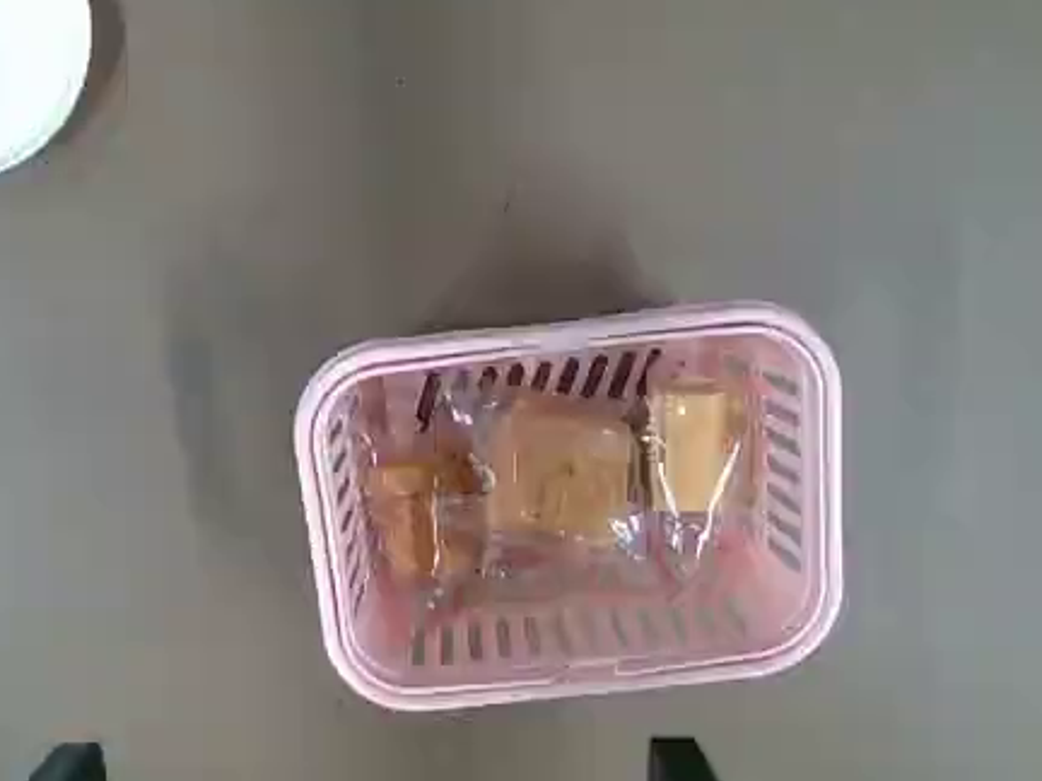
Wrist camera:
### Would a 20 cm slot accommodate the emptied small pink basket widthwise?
No

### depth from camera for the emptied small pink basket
Approximately 54.6 cm

